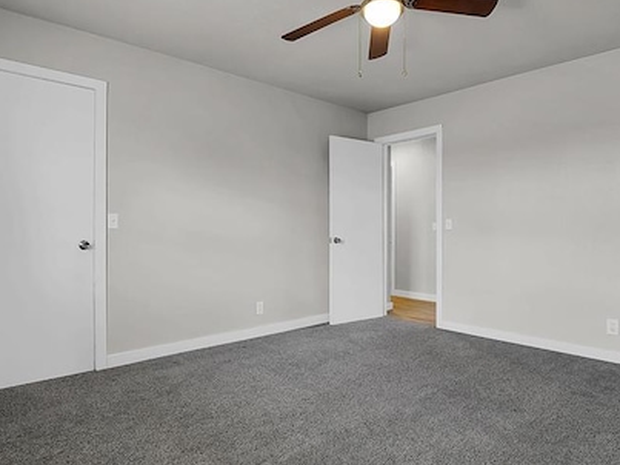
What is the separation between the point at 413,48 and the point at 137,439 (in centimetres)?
317

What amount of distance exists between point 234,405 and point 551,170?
3180 millimetres

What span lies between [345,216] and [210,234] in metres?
1.58

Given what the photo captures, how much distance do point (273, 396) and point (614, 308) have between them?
272cm

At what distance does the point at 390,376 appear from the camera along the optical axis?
3.14 m

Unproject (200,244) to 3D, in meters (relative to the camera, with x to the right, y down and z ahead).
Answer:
(-0.95, 0.10, 3.95)

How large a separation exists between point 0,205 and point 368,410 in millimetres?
2644

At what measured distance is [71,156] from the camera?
3.24m

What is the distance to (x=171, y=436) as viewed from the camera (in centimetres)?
231

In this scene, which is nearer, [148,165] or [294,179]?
[148,165]

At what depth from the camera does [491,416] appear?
244cm

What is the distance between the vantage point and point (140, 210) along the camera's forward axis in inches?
142

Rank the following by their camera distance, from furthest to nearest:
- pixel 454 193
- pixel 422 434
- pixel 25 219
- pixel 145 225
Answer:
pixel 454 193 > pixel 145 225 > pixel 25 219 > pixel 422 434

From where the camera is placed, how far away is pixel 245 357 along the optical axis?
11.9 ft

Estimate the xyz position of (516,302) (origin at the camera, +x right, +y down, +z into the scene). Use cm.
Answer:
(190, 64, 399)

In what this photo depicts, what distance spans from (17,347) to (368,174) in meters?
3.61

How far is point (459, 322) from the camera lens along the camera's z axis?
14.5ft

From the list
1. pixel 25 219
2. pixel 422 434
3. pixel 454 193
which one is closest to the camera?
pixel 422 434

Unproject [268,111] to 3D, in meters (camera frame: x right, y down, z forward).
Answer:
(-0.40, -1.20, 4.40)

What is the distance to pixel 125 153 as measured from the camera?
350cm

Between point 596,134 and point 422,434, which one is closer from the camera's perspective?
point 422,434

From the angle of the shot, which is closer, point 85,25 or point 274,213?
point 85,25

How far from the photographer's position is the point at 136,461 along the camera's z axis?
208cm
